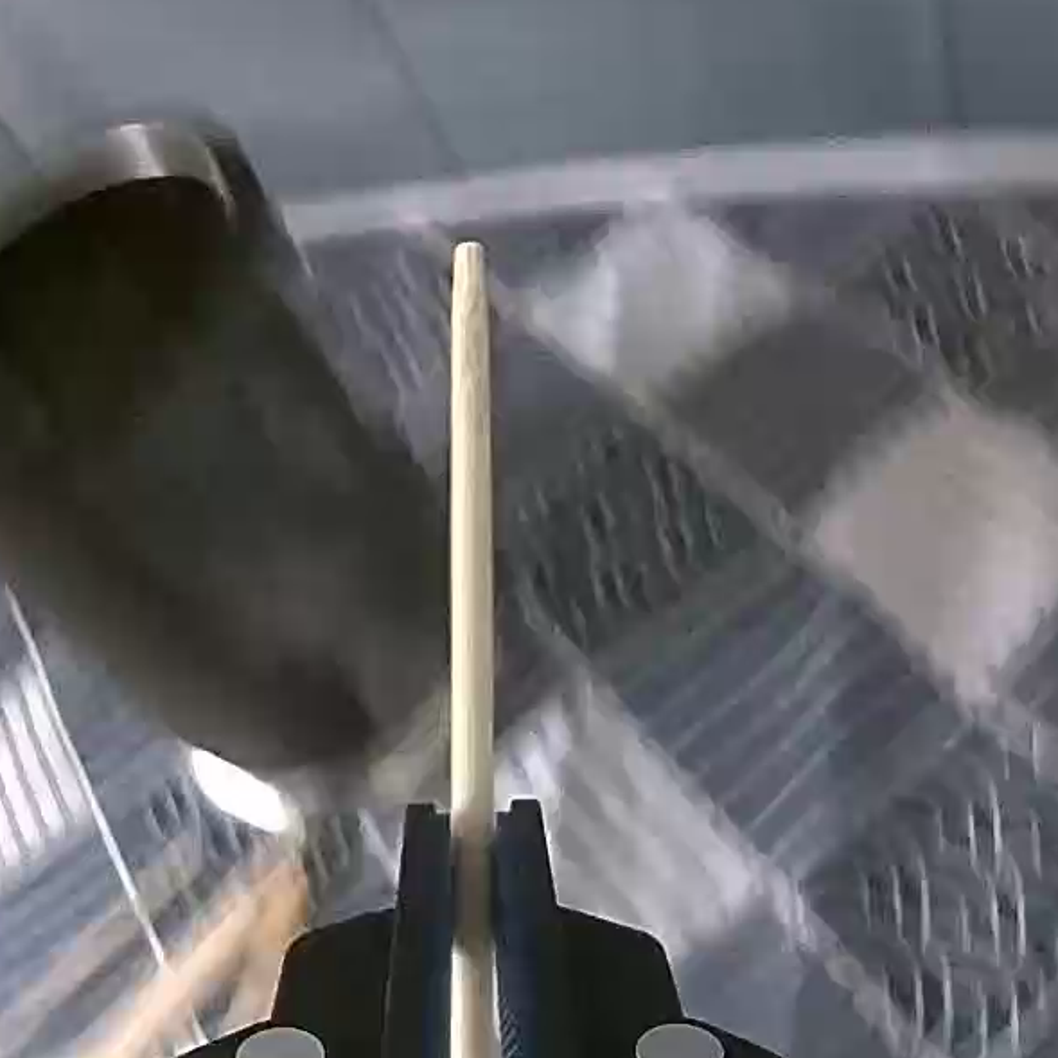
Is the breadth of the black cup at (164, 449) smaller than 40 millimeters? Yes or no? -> No.
